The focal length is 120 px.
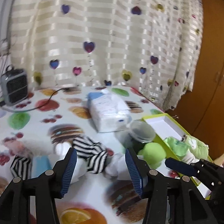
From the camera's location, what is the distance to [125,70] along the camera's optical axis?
67.6cm

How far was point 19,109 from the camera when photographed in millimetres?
320

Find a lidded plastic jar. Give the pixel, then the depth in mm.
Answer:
(142, 132), 265 mm

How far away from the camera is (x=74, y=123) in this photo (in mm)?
326

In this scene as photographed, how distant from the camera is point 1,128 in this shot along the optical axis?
0.741 ft

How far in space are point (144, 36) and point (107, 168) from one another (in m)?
0.67

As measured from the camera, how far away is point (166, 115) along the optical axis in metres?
0.44

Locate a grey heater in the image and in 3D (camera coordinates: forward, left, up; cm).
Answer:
(14, 86), at (29.7, 34.3, 9.9)

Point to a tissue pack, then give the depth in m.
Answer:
[110,109], 0.302 m

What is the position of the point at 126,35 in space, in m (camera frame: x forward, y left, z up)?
(0.529, -0.090, 0.420)

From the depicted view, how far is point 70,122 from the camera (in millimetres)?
327

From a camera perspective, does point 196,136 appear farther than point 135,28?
Yes

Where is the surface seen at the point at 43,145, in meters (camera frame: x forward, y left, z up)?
(0.234, 0.164, -0.080)

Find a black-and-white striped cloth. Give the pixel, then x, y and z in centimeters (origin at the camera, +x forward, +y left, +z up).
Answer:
[90,152], at (21.5, 4.2, -8.0)

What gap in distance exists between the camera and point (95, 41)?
0.51 meters

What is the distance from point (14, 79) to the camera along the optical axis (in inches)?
11.33

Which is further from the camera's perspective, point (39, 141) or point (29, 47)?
point (29, 47)

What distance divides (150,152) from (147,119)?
0.19 meters

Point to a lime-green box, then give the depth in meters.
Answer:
[158, 116], 0.424 meters

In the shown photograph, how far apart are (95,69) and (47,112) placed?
369 millimetres

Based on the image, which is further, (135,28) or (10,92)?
(135,28)

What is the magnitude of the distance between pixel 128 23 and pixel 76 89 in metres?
0.46

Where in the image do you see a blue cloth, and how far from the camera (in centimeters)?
[41, 164], 17.0 centimeters
